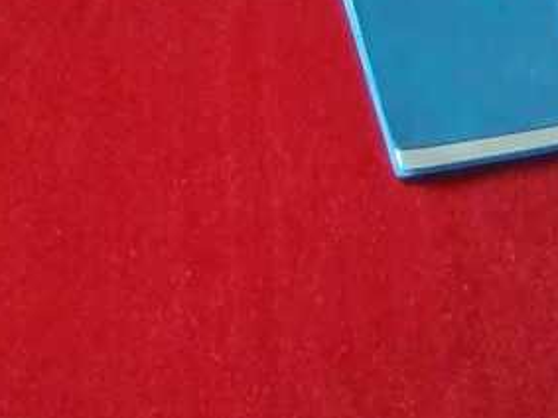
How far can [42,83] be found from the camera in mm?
408

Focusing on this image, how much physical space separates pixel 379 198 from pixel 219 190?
0.052 m

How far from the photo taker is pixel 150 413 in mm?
354

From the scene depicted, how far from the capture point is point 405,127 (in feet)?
1.263

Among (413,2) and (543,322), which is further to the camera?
(413,2)

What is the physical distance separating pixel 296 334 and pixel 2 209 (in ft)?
0.343

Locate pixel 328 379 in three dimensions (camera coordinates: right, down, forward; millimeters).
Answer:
(15, 51, 358)

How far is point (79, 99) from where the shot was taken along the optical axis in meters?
0.405

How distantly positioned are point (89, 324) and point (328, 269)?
0.076m

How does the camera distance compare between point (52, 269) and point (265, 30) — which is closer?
point (52, 269)

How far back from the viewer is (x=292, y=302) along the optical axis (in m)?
0.369

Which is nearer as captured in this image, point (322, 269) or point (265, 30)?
point (322, 269)

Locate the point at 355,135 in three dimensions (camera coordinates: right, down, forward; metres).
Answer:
(0.025, -0.024, 0.397)

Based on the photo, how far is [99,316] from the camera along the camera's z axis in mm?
368

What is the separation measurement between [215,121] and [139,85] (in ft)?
0.100

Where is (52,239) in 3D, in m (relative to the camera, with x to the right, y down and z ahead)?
(-0.073, 0.010, 0.380)

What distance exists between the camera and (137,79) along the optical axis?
0.408 meters

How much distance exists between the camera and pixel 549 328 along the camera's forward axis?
365 millimetres

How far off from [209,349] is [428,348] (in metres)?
0.066

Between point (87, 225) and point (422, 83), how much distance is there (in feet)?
0.387

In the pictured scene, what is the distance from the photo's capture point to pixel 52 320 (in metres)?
0.368
